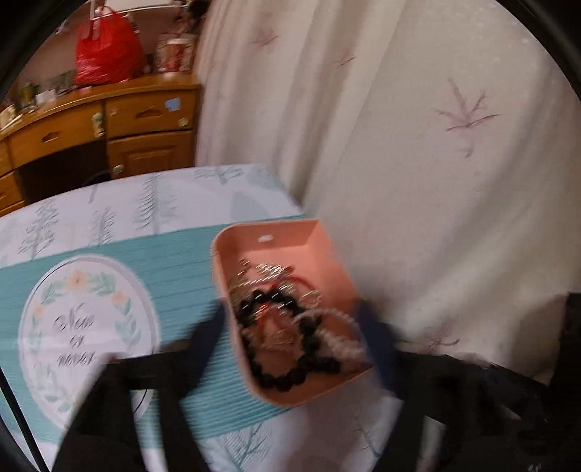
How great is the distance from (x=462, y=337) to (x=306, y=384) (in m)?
0.17

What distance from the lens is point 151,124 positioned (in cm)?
59.0

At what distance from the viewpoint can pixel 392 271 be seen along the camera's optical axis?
22.7 centimetres

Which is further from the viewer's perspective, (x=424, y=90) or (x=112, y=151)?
(x=112, y=151)

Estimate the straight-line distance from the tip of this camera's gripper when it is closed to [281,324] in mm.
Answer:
97

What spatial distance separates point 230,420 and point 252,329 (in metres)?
0.09

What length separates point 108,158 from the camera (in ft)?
1.90

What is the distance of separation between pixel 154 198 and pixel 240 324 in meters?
0.23

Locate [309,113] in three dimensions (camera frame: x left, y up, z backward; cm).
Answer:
(-3.2, 20.1, -29.7)

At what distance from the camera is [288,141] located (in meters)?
0.35

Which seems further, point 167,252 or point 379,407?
point 167,252

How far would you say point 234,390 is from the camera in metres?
0.17

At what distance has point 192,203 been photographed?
296 millimetres

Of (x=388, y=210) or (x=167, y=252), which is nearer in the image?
(x=388, y=210)

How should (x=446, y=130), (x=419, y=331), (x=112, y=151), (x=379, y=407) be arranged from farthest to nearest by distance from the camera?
(x=112, y=151) → (x=419, y=331) → (x=379, y=407) → (x=446, y=130)

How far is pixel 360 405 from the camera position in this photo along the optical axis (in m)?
0.18

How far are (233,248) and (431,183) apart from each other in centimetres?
21.0

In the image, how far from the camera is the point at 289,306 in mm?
194

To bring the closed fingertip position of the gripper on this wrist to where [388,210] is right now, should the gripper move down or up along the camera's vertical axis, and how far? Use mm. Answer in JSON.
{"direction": "up", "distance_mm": 71}

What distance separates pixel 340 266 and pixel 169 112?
30.09 inches

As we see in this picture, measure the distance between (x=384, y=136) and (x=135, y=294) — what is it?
0.30 meters

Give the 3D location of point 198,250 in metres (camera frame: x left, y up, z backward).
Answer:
(0.107, -0.005, -0.250)

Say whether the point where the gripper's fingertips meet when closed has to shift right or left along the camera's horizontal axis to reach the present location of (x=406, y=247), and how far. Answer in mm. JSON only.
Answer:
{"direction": "right", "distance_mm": 118}

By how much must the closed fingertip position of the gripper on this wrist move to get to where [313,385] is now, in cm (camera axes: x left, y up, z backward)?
(-2.4, -10.0, -5.6)

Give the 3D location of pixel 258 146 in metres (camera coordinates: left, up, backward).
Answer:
(0.070, 0.229, -0.476)

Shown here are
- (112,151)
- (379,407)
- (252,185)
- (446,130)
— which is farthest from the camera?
(112,151)

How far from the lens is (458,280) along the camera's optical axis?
166 mm
